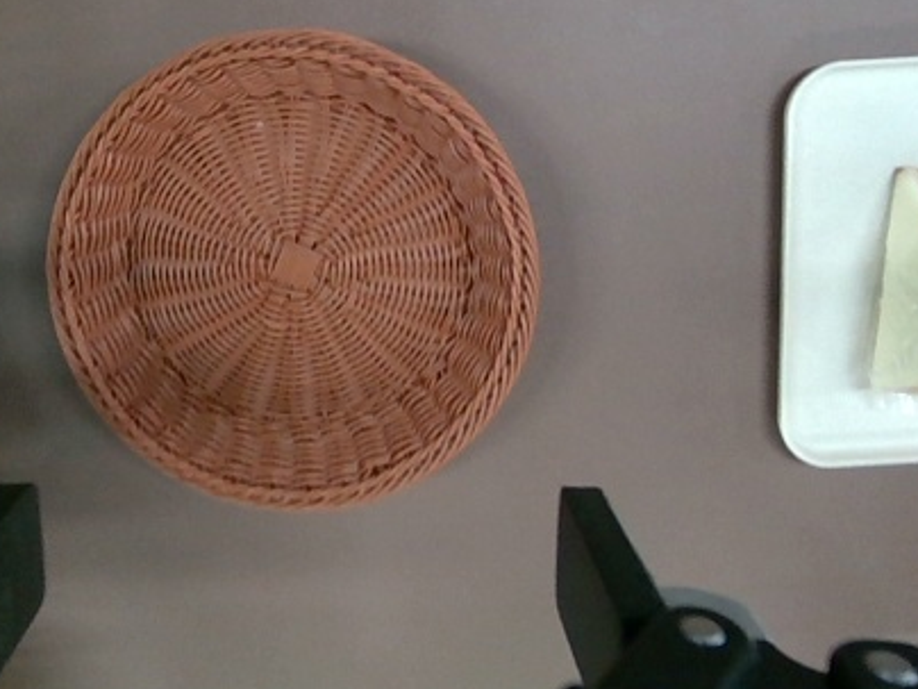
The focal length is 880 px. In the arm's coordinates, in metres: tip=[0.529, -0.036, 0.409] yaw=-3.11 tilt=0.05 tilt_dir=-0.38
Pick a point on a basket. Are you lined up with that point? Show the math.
Basket: at (291, 244)
Going straight down, the gripper lands at: (376, 207)
Offset right in the picture ≈ -0.053 m
Offset up in the picture ≈ -0.023 m
Picture right, in the arm's axes = (cos(yaw), sin(yaw)) = (cos(-3.11), sin(-3.11)) = (-1.000, -0.032)
Picture up, in the arm's axes = (-sin(yaw), cos(yaw)) = (0.032, -1.000)
Move = offset right × picture right + offset up × picture up = -0.053 × (-1.000, -0.032) + (-0.023) × (0.032, -1.000) = (0.052, 0.025) m
Goal = tip + move = (0.529, -0.036) + (0.052, 0.025) = (0.581, -0.011) m
Length of the move = √(0.052² + 0.025²) = 0.058 m
Lined up (within 0.02 m)? 0.058 ≥ 0.02, so no
